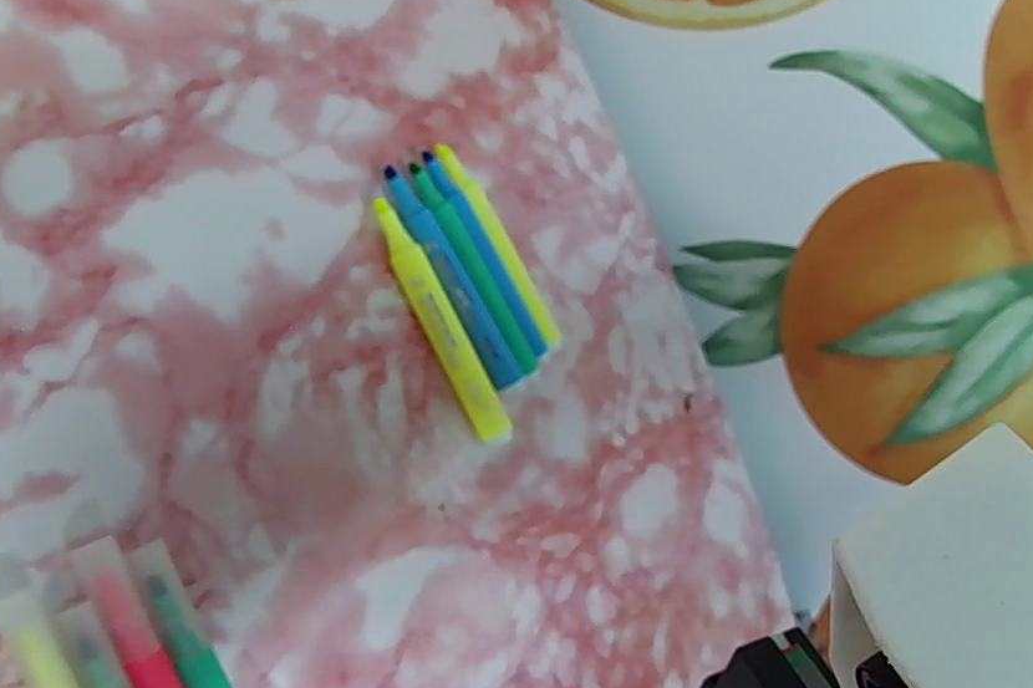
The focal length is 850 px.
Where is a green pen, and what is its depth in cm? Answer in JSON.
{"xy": [431, 197], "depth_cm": 39.3}
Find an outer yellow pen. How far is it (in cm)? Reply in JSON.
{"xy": [486, 214], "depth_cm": 41.9}
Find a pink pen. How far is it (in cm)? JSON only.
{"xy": [98, 564], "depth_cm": 21.2}
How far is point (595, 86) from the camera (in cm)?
66.6
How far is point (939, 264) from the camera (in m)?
0.578
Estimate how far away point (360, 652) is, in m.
0.293
